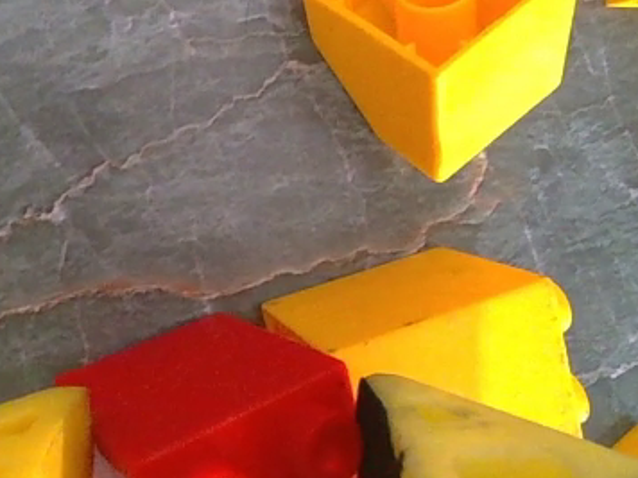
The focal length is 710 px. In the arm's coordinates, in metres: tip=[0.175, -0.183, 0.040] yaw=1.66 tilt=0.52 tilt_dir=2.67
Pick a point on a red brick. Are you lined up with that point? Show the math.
Red brick: at (217, 459)
Going straight down, the gripper lands at: (227, 416)
Gap right in the picture ≈ -0.004 m
Gap up in the picture ≈ -0.001 m
Picture right, in the arm's axes = (cos(yaw), sin(yaw)) = (cos(1.66), sin(1.66)) = (-0.089, 0.996)
Picture up, in the arm's axes = (-sin(yaw), cos(yaw)) = (-0.996, -0.089)
Move = gap right * picture right + gap up * picture up = -0.004 * (-0.089, 0.996) + (-0.001) * (-0.996, -0.089) = (0.001, -0.004) m
Goal = tip + move = (0.175, -0.183) + (0.001, -0.004) = (0.176, -0.187) m
Length of the move = sqrt(0.001^2 + (-0.004)^2) = 0.004 m
Lined up (within 0.02 m)? 0.004 < 0.02, so yes
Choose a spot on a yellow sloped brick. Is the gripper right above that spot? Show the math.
Yellow sloped brick: at (443, 323)
Going straight down, the gripper lands at: (227, 416)
Gap right in the picture ≈ 0.033 m
Gap up in the picture ≈ 0.010 m
Picture right, in the arm's axes = (cos(yaw), sin(yaw)) = (cos(1.66), sin(1.66)) = (-0.089, 0.996)
Picture up, in the arm's axes = (-sin(yaw), cos(yaw)) = (-0.996, -0.089)
Move = gap right * picture right + gap up * picture up = 0.033 * (-0.089, 0.996) + 0.010 * (-0.996, -0.089) = (-0.013, 0.032) m
Goal = tip + move = (0.175, -0.183) + (-0.013, 0.032) = (0.162, -0.151) m
Length of the move = sqrt((-0.013)^2 + 0.032^2) = 0.035 m
Lined up (within 0.02 m)? 0.035 >= 0.02, so no
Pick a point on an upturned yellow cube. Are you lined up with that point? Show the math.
Upturned yellow cube: at (443, 29)
Going straight down, the gripper lands at: (227, 416)
Gap right in the picture ≈ 0.039 m
Gap up in the picture ≈ 0.055 m
Picture right, in the arm's axes = (cos(yaw), sin(yaw)) = (cos(1.66), sin(1.66)) = (-0.089, 0.996)
Picture up, in the arm's axes = (-sin(yaw), cos(yaw)) = (-0.996, -0.089)
Move = gap right * picture right + gap up * picture up = 0.039 * (-0.089, 0.996) + 0.055 * (-0.996, -0.089) = (-0.058, 0.034) m
Goal = tip + move = (0.175, -0.183) + (-0.058, 0.034) = (0.117, -0.149) m
Length of the move = sqrt((-0.058)^2 + 0.034^2) = 0.067 m
Lined up (within 0.02 m)? 0.067 >= 0.02, so no
